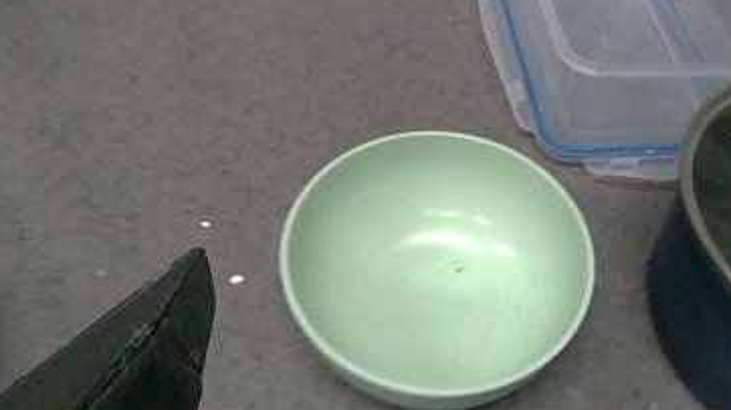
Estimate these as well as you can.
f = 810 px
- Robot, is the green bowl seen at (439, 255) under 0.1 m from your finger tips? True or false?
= False.
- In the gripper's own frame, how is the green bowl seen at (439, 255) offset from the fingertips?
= 0.022 m to the left / 0.204 m down / 0.231 m forward.
